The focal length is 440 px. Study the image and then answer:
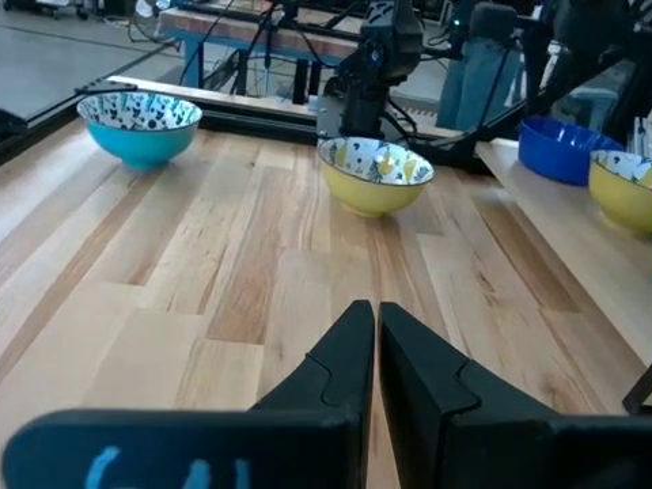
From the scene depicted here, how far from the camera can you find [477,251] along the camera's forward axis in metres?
0.429

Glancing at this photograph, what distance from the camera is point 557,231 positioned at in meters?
0.393

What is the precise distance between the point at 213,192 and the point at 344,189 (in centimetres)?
13.3

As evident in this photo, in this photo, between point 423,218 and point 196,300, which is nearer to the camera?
point 196,300

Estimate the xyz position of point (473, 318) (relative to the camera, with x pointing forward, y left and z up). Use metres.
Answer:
(0.340, -0.116, -0.058)

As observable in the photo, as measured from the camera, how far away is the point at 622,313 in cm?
29.8

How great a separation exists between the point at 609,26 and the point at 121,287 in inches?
19.45

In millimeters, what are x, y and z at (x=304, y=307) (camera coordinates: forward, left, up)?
(322, 15, -46)

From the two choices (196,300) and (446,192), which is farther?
(446,192)

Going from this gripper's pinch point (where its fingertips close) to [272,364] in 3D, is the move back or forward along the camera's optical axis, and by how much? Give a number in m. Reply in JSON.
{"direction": "forward", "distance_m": 0.163}

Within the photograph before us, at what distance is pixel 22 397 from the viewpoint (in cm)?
23.0

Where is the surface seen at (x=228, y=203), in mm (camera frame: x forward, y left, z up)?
(436, 95, 40)

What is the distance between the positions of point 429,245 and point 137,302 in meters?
0.263

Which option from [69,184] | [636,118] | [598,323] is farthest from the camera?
[636,118]

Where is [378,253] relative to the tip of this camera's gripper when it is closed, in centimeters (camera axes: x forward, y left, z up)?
(29.0, -3.3, 1.2)

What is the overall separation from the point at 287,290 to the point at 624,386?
0.252 m

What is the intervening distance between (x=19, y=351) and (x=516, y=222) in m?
0.476

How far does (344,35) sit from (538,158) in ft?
3.780

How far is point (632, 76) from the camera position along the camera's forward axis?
0.563m

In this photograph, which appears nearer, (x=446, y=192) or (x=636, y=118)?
(x=446, y=192)

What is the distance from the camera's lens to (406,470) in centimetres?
8.0

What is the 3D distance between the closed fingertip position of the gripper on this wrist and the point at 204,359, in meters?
0.189

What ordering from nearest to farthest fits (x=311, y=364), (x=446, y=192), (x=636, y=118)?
1. (x=311, y=364)
2. (x=446, y=192)
3. (x=636, y=118)

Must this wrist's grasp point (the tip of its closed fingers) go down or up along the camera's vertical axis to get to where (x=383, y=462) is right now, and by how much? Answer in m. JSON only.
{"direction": "down", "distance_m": 0.094}

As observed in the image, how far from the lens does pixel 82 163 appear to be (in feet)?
1.501

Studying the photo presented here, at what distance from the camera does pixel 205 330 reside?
11.36 inches

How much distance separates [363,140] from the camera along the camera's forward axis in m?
0.493
